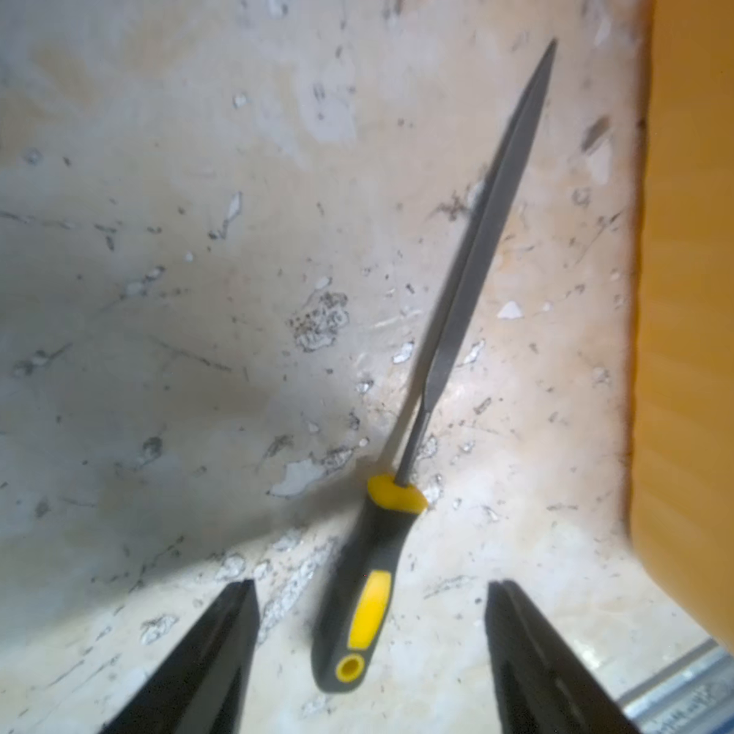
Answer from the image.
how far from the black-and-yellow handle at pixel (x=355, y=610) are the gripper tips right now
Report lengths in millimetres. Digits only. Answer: 22
